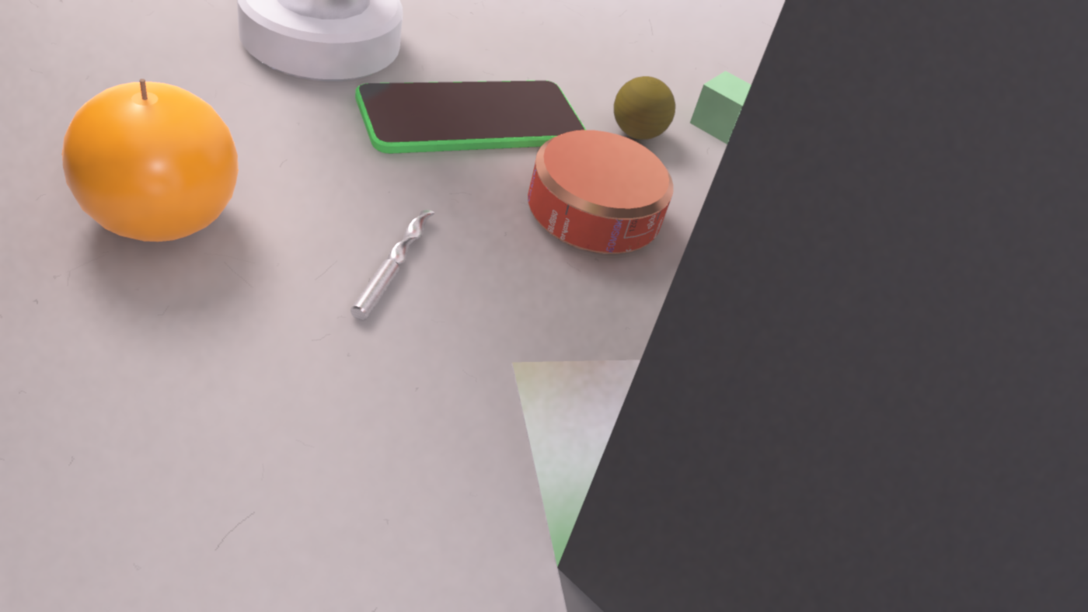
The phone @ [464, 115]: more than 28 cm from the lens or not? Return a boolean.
true
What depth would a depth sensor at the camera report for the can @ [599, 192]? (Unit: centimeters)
As far as I can tell, the can @ [599, 192] is 51.5 cm from the camera.
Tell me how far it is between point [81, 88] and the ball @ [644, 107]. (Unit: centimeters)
The ball @ [644, 107] lies at a distance from point [81, 88] of about 35.4 cm.
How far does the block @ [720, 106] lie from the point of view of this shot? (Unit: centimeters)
The camera is separated from the block @ [720, 106] by 63.5 cm.
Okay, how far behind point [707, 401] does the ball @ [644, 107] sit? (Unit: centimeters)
Taking point [707, 401] as the reference, the ball @ [644, 107] is farther away by 32.4 cm.
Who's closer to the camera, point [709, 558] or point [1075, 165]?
Looking at point [709, 558] and point [1075, 165], the camera sits closer to point [1075, 165].
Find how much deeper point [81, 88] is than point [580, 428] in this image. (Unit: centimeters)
Point [81, 88] is farther from the camera than point [580, 428] by 11.5 cm.
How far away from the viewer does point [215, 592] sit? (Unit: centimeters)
Point [215, 592] appears at a camera distance of 34.3 cm.
